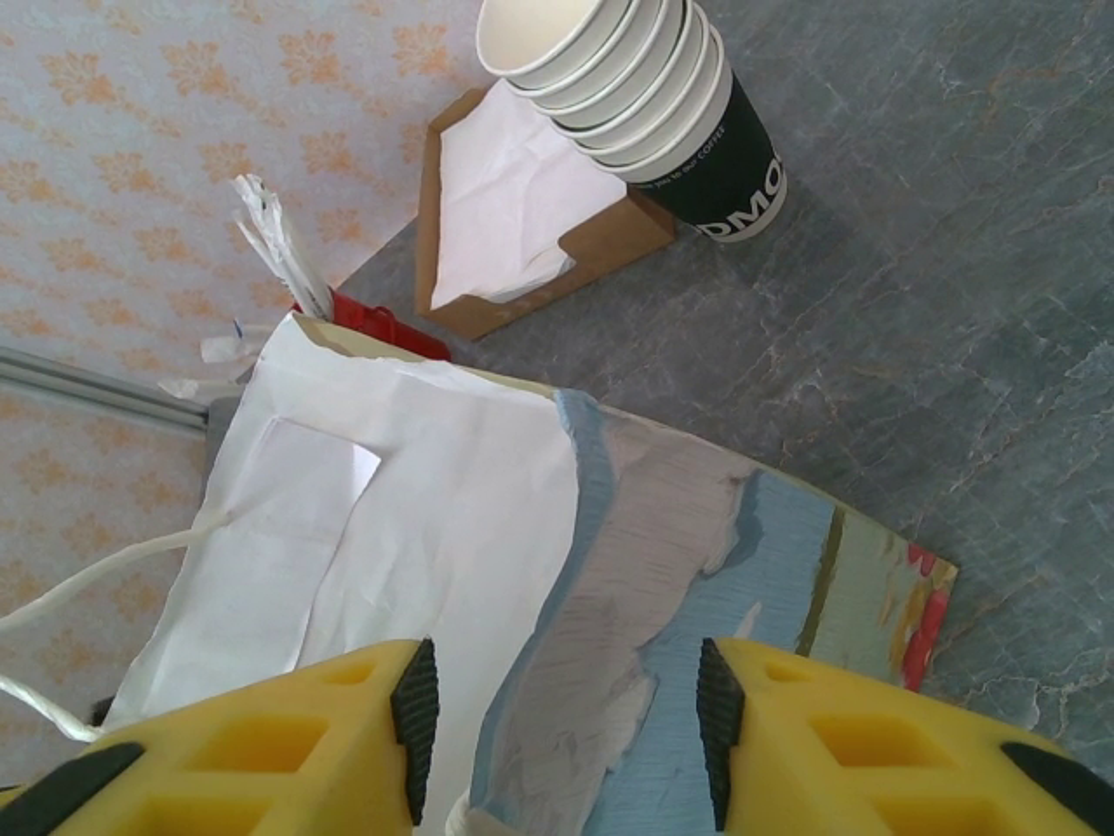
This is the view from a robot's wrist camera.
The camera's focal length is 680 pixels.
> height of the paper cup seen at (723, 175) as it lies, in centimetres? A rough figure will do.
10cm
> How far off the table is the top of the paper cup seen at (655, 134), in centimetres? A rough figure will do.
12cm
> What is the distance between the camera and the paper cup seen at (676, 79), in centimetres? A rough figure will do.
31cm
